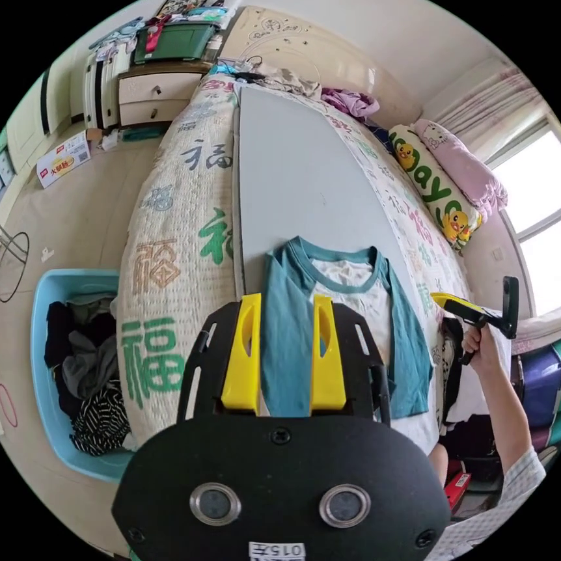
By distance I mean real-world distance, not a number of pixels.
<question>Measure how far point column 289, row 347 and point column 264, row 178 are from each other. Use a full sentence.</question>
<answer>The distance separating point column 289, row 347 and point column 264, row 178 is roughly 0.301 metres.</answer>
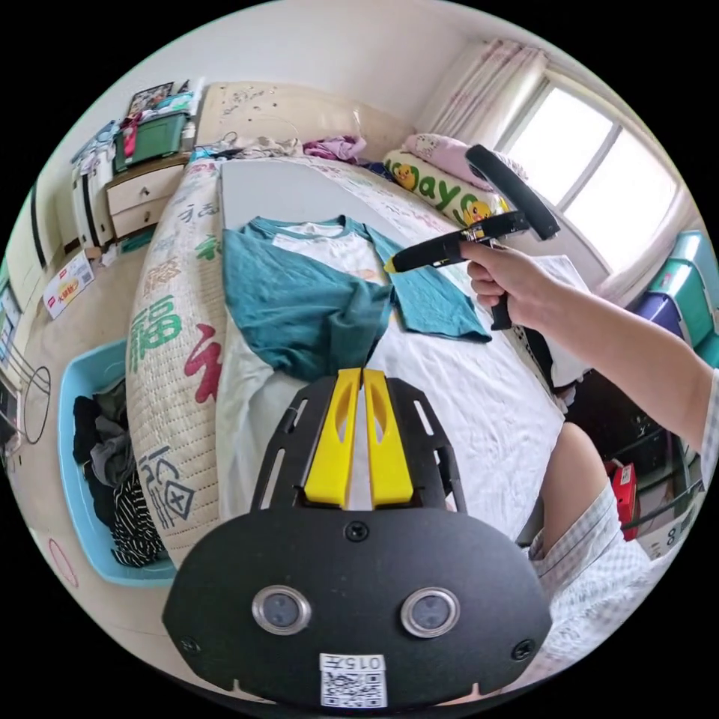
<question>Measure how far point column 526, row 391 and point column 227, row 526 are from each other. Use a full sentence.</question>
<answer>The distance separating point column 526, row 391 and point column 227, row 526 is roughly 0.461 metres.</answer>
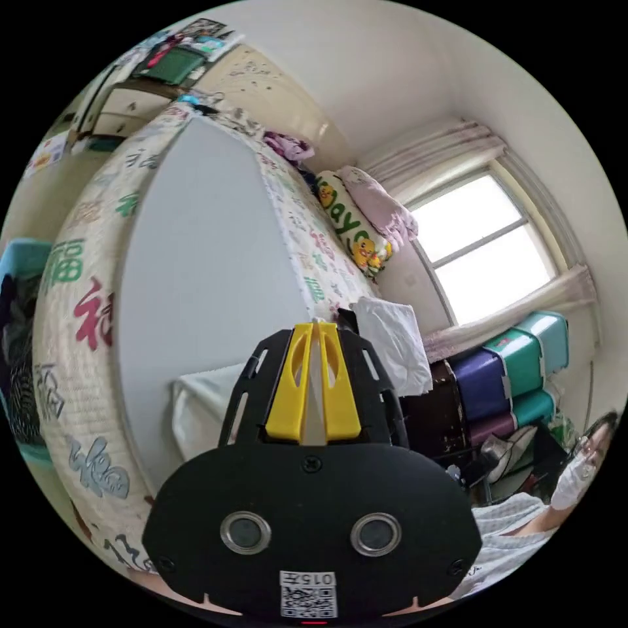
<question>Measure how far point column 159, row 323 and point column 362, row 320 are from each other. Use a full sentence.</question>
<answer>The distance separating point column 159, row 323 and point column 362, row 320 is roughly 0.544 metres.</answer>
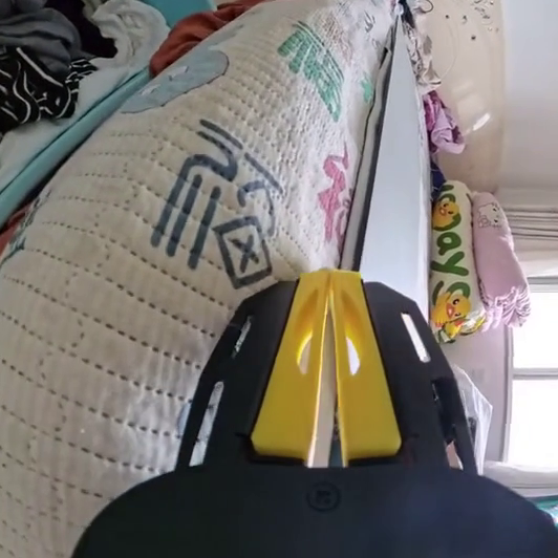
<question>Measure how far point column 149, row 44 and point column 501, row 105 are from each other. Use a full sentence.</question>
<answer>The distance separating point column 149, row 44 and point column 501, row 105 is roughly 2.187 metres.</answer>
